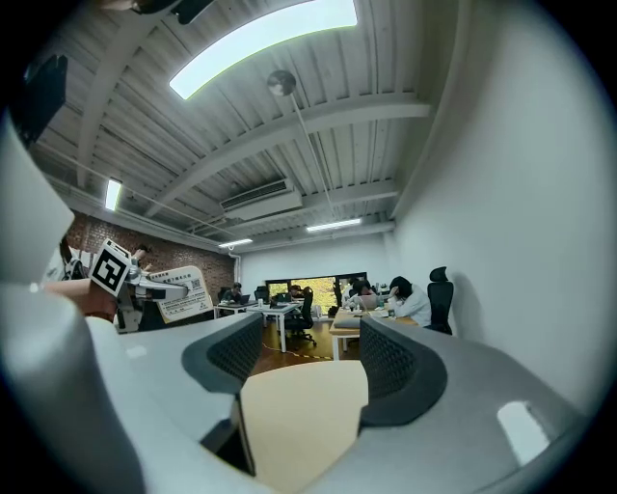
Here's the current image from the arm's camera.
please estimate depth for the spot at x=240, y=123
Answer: 126.5 centimetres
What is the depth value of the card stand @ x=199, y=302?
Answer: 26.2 centimetres
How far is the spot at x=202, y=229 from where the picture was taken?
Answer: 317.6 centimetres
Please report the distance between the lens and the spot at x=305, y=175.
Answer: 227.2 centimetres
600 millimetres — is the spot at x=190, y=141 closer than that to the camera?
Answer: No
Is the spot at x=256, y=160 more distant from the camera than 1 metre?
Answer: Yes
